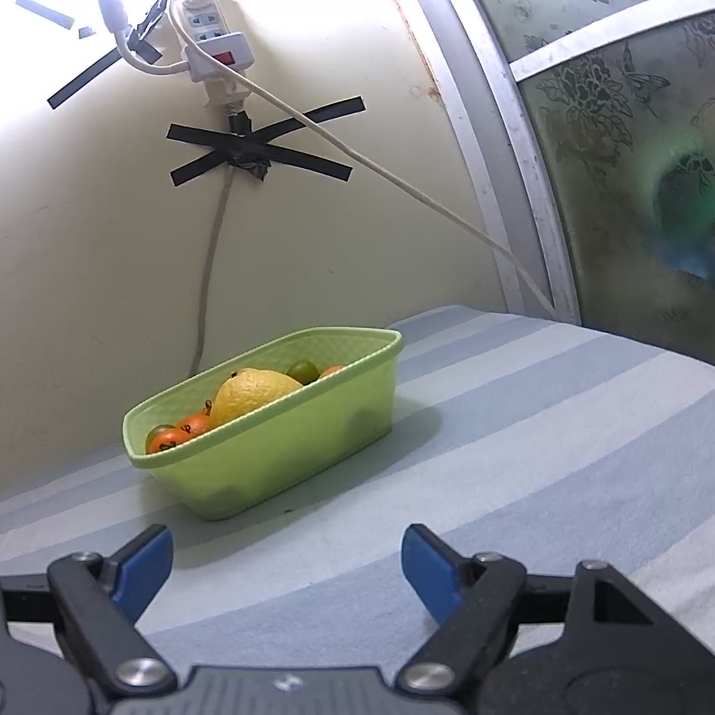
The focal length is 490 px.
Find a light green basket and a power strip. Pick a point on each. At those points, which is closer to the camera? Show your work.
Light green basket: pixel (289, 449), depth ≈ 25.0 cm
Power strip: pixel (212, 39), depth ≈ 36.8 cm
Depths: 25.0 < 36.8
Closer to the camera: light green basket
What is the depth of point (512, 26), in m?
0.336
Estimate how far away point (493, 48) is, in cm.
37.6
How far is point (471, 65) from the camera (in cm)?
41.5
